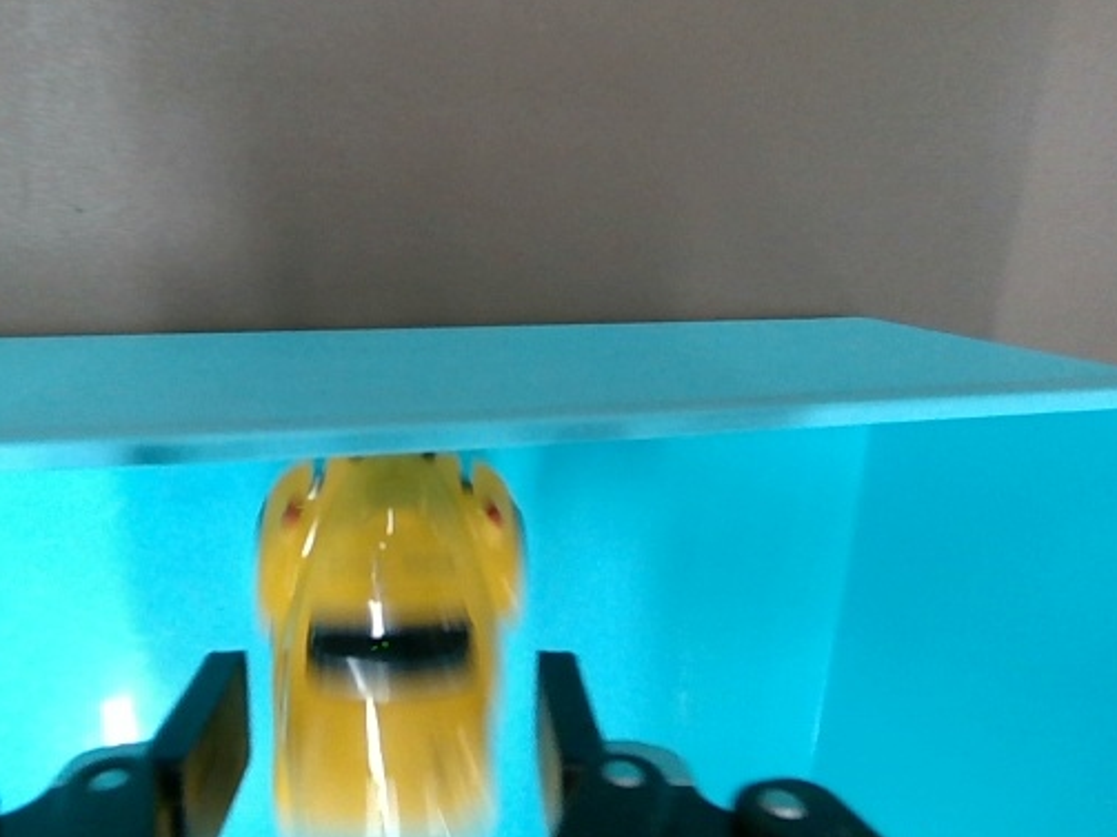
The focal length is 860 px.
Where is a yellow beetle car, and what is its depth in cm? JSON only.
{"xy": [389, 553], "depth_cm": 15.0}
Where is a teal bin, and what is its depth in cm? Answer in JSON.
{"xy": [840, 549], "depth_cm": 26.6}
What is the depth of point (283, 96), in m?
0.20
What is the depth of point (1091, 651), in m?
0.19
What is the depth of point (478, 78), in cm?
21.1
